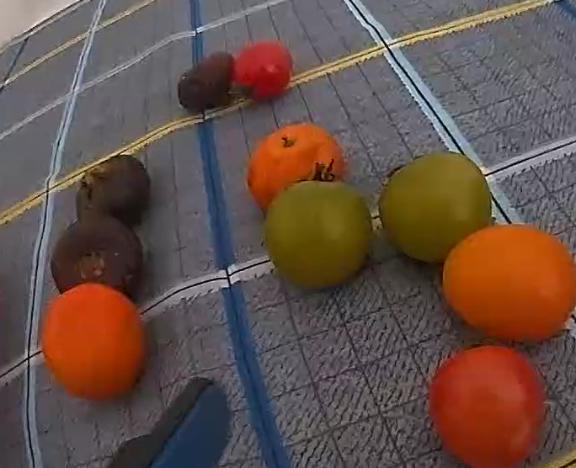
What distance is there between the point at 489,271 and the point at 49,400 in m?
0.177

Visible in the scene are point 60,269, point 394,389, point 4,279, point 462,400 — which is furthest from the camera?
point 4,279

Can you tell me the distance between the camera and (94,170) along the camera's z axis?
0.230 meters

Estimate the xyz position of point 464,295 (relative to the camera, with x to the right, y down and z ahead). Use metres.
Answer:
(0.048, 0.017, 0.135)

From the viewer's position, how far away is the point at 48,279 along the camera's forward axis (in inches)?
9.22

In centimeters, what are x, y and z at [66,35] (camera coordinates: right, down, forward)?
(-22.5, -18.4, 44.4)

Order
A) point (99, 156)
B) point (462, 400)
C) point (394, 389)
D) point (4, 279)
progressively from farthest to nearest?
point (99, 156)
point (4, 279)
point (394, 389)
point (462, 400)

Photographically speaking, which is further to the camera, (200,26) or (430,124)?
(200,26)

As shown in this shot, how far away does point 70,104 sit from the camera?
1.115 ft

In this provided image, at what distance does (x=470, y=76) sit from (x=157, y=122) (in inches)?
6.65

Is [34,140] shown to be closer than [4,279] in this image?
No

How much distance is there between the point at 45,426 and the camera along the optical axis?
0.605 ft

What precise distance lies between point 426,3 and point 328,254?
198 mm

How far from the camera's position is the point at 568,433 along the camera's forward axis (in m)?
0.122

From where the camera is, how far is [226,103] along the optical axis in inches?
10.54

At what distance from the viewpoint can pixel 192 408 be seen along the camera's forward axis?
9.8cm

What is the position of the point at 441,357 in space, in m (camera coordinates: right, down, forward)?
(0.046, 0.038, 0.150)

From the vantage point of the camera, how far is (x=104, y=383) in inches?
6.52

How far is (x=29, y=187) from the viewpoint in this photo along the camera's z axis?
0.960 ft

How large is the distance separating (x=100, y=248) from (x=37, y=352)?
6.0cm

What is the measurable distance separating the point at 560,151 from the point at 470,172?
58 mm

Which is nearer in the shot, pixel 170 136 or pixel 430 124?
pixel 430 124

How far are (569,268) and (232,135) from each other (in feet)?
0.563
